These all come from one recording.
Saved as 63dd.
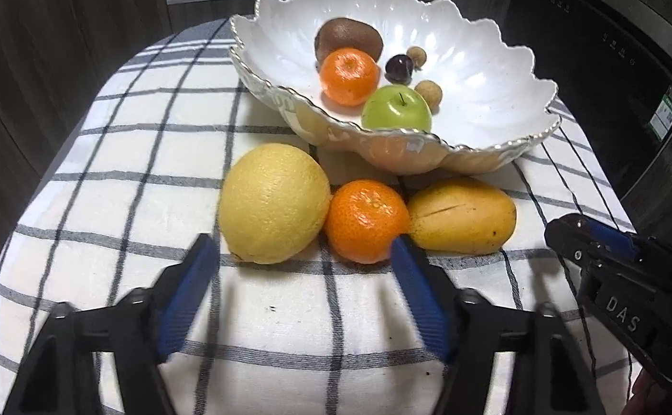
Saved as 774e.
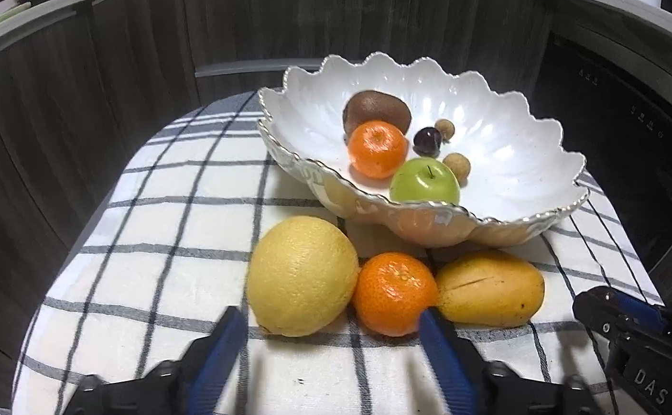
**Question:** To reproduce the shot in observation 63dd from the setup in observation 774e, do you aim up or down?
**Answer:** down

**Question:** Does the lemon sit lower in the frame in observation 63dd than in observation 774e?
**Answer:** no

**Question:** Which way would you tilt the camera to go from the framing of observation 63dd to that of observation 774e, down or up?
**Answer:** up

